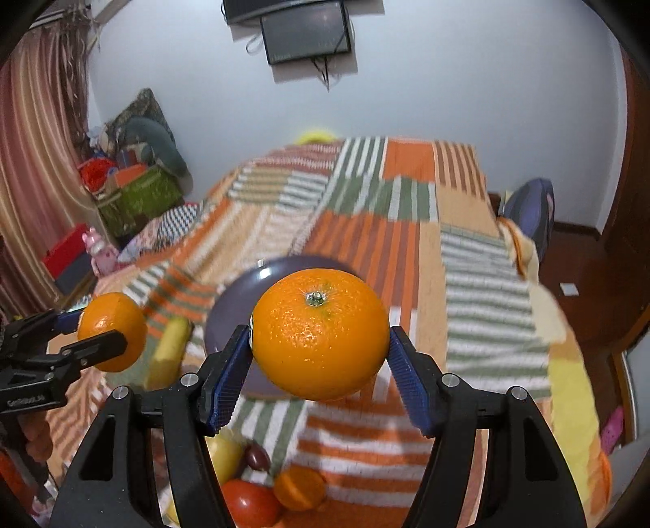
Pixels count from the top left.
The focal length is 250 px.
Question: How far does the camera sit from pixel (x=415, y=251)?
Answer: ~13 inches

Question: Which is closer to where the photo was taken from, pixel (x=360, y=381) or pixel (x=148, y=210)?
Answer: pixel (x=360, y=381)

Question: In this picture, how far from the camera is pixel (x=283, y=98)?
Answer: ~42 inches

Question: How far away does pixel (x=206, y=163) sit from the point where this was shot?
Answer: ~54 inches

